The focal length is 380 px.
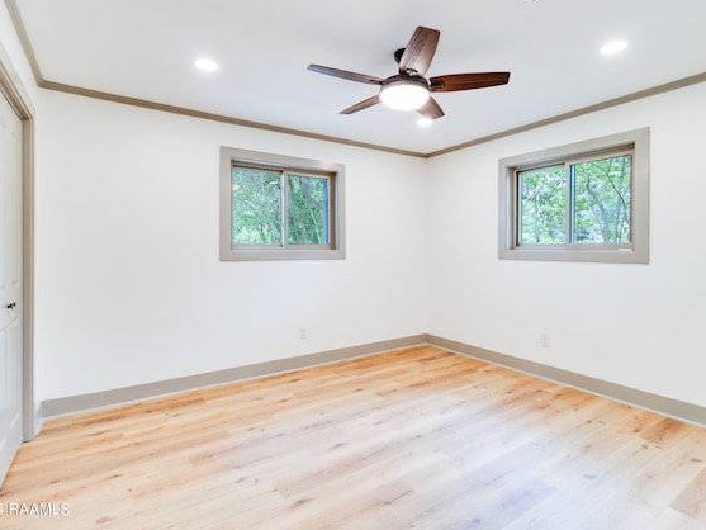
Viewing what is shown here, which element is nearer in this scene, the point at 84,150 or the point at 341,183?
the point at 84,150

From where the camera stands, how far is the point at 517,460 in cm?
226

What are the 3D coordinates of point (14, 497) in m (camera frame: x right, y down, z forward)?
(-1.71, 1.18, 1.98)

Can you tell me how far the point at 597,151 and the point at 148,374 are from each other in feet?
14.2

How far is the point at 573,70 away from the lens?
2601 mm

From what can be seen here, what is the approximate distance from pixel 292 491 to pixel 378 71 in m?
2.69

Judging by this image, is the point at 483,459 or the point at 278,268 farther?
the point at 278,268

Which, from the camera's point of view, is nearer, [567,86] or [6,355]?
[6,355]

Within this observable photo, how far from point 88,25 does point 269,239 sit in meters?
2.19

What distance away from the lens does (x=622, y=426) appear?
2.66 metres

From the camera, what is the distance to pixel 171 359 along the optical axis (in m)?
3.35

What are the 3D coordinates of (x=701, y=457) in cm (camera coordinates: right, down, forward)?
(211, 116, 225)

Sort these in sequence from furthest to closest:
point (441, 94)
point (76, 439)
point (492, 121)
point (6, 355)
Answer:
point (492, 121)
point (441, 94)
point (76, 439)
point (6, 355)

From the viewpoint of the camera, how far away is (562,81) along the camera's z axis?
277 centimetres

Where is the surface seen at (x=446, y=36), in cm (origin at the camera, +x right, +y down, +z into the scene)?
(55, -134, 221)

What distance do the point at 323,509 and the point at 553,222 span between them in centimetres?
329

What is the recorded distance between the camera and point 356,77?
2155 millimetres

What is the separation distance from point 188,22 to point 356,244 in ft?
8.96

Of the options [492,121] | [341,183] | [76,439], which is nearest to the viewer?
[76,439]

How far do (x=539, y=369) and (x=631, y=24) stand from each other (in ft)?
9.45

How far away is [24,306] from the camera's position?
2476 mm

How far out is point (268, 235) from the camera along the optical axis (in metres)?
3.96

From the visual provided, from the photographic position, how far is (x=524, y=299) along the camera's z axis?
152 inches
